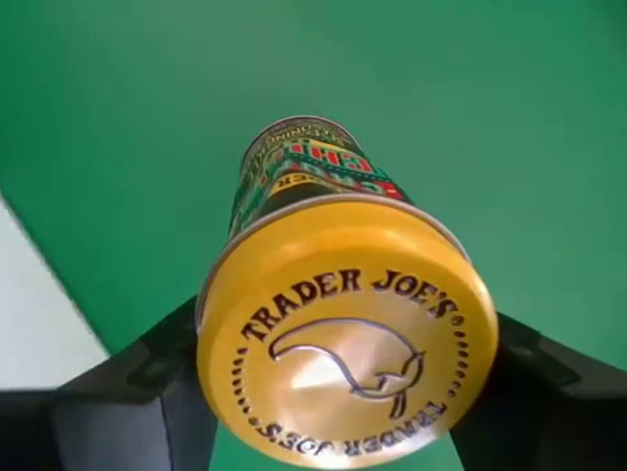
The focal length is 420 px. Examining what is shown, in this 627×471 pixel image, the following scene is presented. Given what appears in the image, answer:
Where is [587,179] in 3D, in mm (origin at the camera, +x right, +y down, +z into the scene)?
(126, -26, 205)

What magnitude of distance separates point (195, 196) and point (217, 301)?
14.9 cm

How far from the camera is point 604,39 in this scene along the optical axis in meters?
0.196

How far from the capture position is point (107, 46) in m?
0.195

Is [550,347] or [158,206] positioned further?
[158,206]

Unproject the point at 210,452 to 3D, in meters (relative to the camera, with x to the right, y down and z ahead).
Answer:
(-0.020, 0.043, 0.082)

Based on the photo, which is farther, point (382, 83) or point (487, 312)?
point (382, 83)

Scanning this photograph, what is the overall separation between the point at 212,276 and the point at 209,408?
27mm

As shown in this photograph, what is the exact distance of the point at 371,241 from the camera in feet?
0.208

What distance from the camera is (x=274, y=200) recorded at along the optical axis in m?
0.080

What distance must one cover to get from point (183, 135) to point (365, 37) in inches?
3.80

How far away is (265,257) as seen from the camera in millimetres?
64

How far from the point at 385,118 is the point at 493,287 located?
9.6 centimetres

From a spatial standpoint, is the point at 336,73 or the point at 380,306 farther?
the point at 336,73

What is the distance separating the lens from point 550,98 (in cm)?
19.9

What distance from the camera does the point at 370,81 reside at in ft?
0.649

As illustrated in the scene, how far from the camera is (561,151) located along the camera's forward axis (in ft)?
0.665
